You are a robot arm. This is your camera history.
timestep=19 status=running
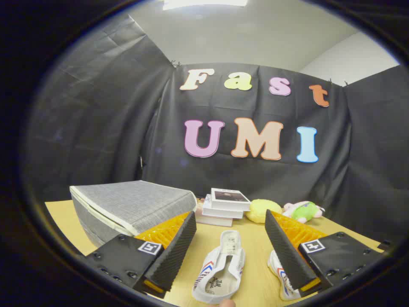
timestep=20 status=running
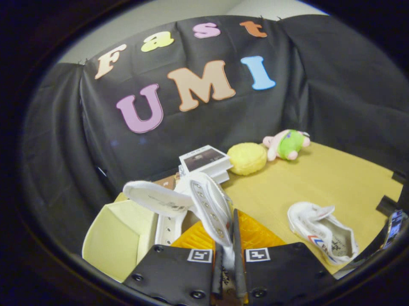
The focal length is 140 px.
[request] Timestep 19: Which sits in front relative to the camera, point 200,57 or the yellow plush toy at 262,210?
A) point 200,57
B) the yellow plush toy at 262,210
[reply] B
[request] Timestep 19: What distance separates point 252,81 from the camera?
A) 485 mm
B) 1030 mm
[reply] B
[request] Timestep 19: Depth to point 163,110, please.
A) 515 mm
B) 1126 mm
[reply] B
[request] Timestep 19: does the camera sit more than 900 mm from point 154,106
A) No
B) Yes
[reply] B
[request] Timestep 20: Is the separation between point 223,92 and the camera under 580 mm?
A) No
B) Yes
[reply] A
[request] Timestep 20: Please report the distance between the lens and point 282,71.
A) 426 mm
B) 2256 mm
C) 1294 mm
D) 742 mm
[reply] D
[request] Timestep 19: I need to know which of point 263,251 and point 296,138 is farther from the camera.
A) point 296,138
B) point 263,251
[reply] A
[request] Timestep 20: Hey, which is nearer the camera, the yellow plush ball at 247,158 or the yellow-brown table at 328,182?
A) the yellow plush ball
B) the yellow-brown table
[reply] B
